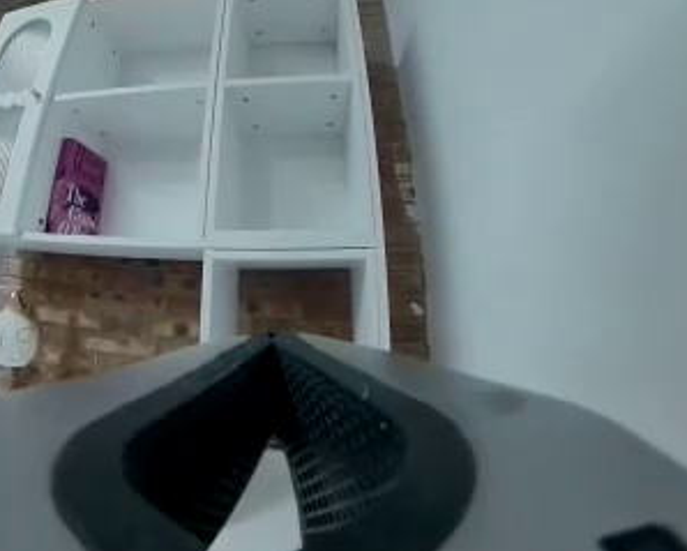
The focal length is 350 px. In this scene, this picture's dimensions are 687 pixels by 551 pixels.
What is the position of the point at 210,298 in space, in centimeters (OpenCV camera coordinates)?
(-21.5, 4.5, 55.7)

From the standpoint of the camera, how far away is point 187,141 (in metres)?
0.790

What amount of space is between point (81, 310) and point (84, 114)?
21.27 inches

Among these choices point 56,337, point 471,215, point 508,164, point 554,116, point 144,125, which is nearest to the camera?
point 554,116

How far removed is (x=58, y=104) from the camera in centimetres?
54.5

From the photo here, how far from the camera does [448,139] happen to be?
0.678 metres

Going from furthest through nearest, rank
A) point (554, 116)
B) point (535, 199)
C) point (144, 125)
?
point (144, 125) → point (535, 199) → point (554, 116)

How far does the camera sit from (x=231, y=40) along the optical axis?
59.8cm

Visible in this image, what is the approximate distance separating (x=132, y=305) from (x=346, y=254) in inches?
24.72

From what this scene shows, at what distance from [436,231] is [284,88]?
0.470m

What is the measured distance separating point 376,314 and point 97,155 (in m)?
0.774

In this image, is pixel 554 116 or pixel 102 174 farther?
pixel 102 174

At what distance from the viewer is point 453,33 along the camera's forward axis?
1.840ft

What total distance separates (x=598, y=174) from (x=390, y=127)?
0.711 m

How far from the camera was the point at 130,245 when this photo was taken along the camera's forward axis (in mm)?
548

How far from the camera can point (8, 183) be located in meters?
0.500

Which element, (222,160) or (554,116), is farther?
(222,160)

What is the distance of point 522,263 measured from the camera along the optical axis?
1.599 feet

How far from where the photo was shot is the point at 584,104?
1.027 ft

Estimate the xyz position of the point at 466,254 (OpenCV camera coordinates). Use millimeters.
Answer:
(233, -33, 663)

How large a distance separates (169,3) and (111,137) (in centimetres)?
39.5

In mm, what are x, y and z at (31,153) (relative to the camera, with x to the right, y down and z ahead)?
(-644, -213, 510)

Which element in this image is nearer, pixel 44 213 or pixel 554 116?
pixel 554 116
